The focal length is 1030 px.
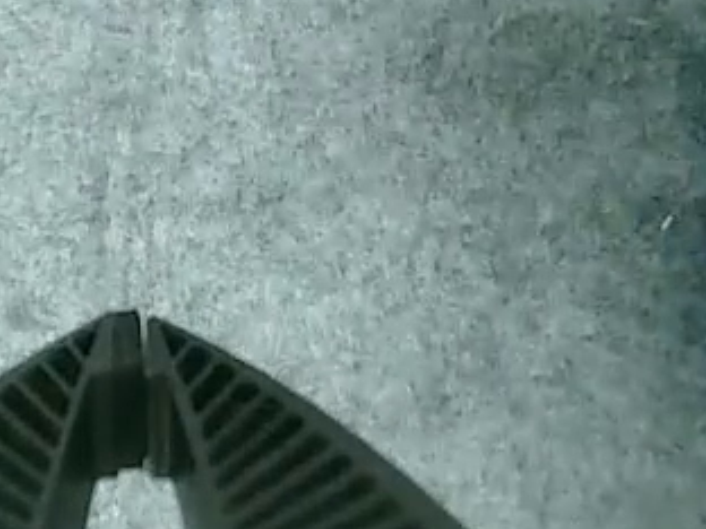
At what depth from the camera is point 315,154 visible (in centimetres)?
24.0

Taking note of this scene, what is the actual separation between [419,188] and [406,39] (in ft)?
0.12

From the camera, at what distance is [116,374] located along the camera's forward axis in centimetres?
12.0

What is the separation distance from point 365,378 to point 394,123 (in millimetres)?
62

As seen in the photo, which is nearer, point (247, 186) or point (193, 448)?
point (193, 448)

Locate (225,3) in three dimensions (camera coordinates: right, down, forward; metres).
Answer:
(-0.028, -0.059, 0.229)

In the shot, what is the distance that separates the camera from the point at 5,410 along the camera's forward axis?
0.357ft

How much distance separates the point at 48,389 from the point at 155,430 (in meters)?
0.01

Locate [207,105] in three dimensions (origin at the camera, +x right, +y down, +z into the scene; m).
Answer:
(-0.033, -0.037, 0.234)

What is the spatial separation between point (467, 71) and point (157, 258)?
0.276ft

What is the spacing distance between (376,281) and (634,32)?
0.08 m

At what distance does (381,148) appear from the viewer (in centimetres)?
24.2

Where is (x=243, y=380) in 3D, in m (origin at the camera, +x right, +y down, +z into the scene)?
(-0.012, 0.013, 0.117)

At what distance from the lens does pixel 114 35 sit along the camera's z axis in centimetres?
22.7

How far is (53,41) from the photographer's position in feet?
0.74

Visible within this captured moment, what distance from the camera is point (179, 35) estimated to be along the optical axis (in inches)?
9.01

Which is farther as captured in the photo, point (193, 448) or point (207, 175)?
point (207, 175)

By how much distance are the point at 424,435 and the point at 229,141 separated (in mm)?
85

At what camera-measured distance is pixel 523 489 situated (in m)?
0.27

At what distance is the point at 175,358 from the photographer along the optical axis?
0.404 ft

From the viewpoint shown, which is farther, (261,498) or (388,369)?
(388,369)
